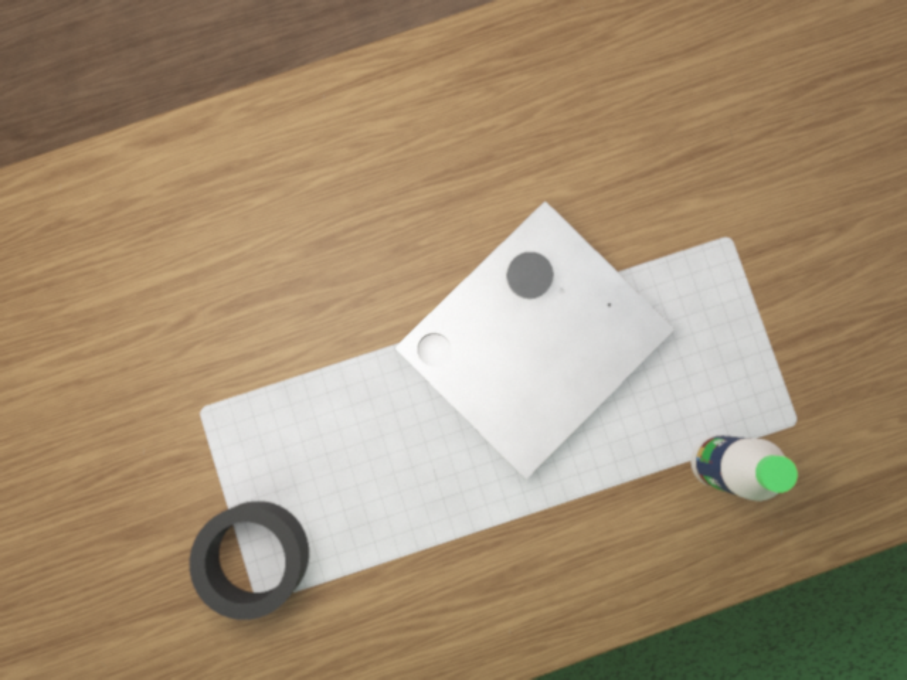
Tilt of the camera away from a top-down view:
5 deg
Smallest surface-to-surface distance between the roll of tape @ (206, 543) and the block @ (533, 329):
19.1 cm
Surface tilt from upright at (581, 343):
90 deg
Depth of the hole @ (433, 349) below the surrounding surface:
2.4 cm
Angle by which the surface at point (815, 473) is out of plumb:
90 deg
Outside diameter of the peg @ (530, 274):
4.7 cm
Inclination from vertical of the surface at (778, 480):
90 deg
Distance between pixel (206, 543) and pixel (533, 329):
37.7 cm
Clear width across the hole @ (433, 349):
3.5 cm
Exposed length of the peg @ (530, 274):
1.2 cm
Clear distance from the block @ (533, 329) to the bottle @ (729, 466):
10.0 cm
